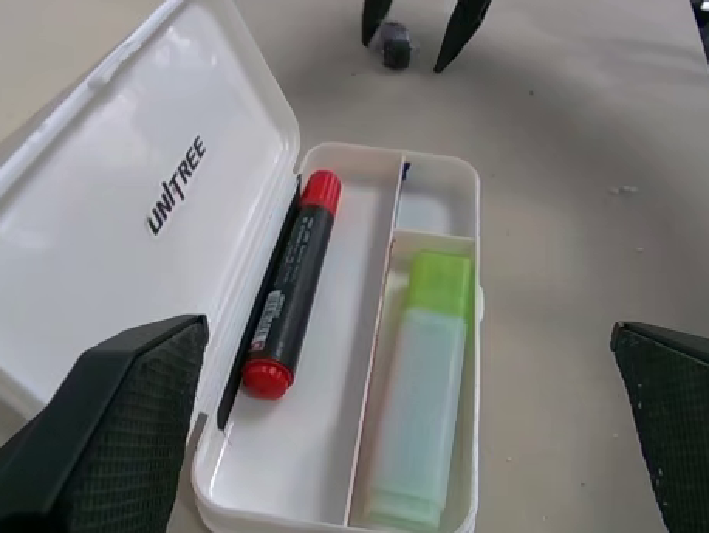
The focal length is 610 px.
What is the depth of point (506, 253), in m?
0.27
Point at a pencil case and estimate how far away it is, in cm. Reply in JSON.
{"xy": [124, 222], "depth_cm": 18.2}
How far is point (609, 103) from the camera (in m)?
0.37
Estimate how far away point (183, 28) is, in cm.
22.2
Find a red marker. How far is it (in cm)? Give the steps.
Location: (290, 287)
Endpoints: (272, 278), (315, 290)
Span in pixels = √((315 - 272)² + (290 - 278)²) = 45 px
Real span ≈ 1.7 cm
Depth = focal length · real span / span in pixels = 610 · 1.7 / 45 = 23.0 cm
